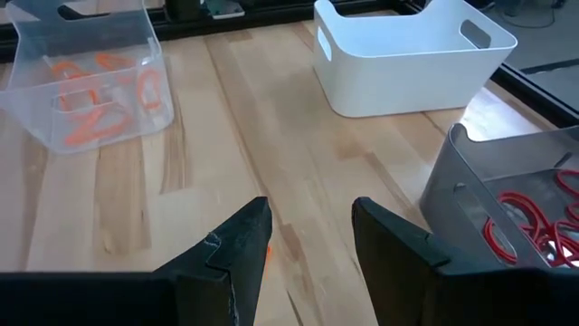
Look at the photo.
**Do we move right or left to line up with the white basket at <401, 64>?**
Right.

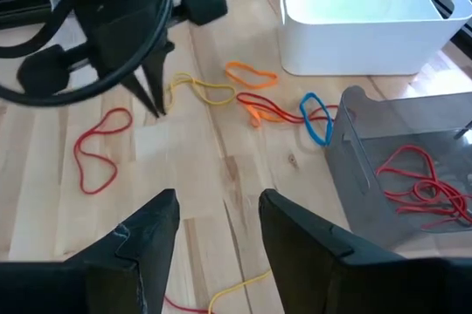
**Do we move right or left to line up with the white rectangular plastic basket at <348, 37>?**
Right.

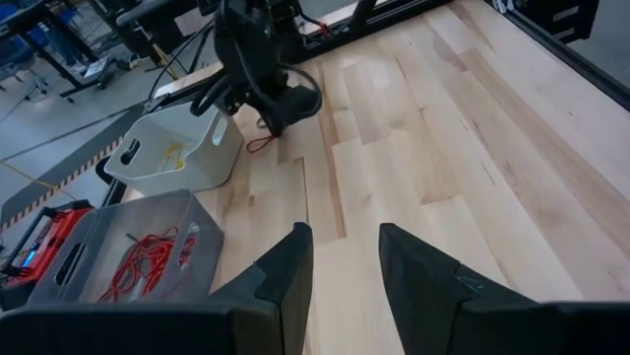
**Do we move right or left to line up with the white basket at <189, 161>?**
Left.

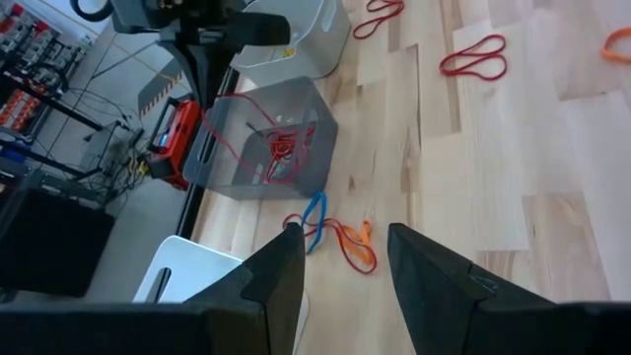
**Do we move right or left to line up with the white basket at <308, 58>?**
Left.

